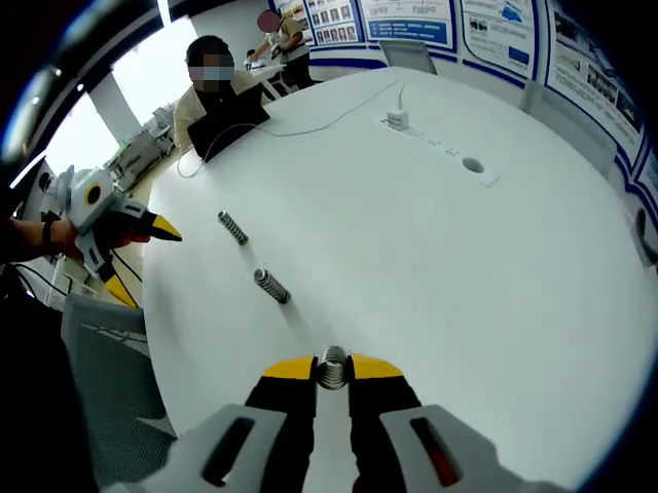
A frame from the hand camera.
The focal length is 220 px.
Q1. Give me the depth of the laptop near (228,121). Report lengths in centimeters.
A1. ~44.5 cm

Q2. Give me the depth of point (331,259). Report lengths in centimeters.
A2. ~24.2 cm

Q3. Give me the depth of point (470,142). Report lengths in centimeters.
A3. ~32.0 cm

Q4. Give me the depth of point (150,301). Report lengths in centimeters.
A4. ~26.3 cm

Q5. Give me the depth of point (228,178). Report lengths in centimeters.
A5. ~38.3 cm

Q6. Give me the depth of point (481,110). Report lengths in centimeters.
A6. ~39.8 cm

